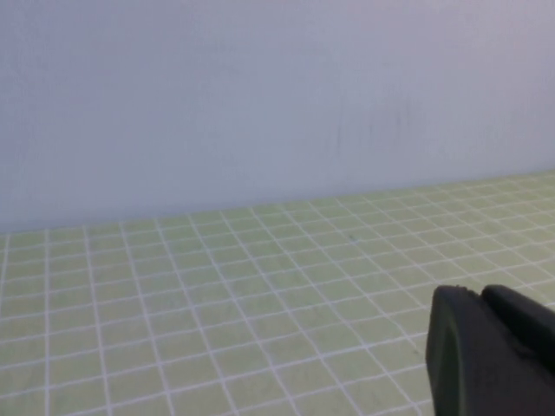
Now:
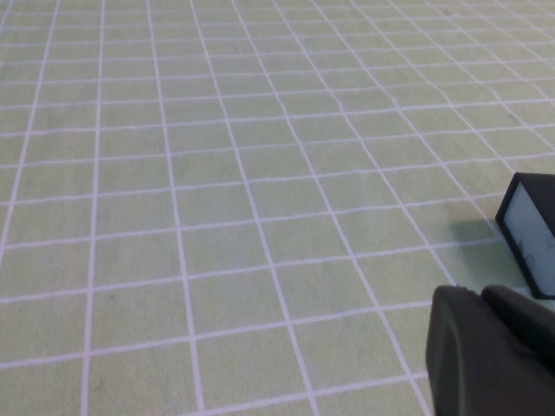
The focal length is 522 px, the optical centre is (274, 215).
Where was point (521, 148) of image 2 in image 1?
[425, 391]
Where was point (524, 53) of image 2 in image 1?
[419, 277]
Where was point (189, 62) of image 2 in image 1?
[127, 327]
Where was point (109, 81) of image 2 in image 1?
[52, 362]
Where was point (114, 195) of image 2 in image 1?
out of view
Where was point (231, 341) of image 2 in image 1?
out of view
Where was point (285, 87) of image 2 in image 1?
[216, 344]
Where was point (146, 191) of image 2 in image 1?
out of view
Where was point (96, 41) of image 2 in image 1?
[40, 313]
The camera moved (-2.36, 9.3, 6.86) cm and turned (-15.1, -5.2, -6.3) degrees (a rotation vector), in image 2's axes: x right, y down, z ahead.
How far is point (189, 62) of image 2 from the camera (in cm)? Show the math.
Same point in image 1: (127, 327)
Lens distortion: small
Corrected for the turn = (127, 327) rotated by (15.1, 5.2, 6.3) degrees = (176, 173)
Parallax in y = 173 - 62 = 111 px
Pixels from centre = 173 - 215 = -42 px
Depth = (focal length * move down - pixels from centre * move ahead) / parallax = (522 * 9.3 - (-42) * 6.86) / 111 = (4854.6 - (-288.12)) / 111 = 5142.72 / 111 = 46.3 cm
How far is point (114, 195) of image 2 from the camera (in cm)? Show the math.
Same point in image 1: out of view, so can't triangulate
Depth by eye: about 32.4 cm
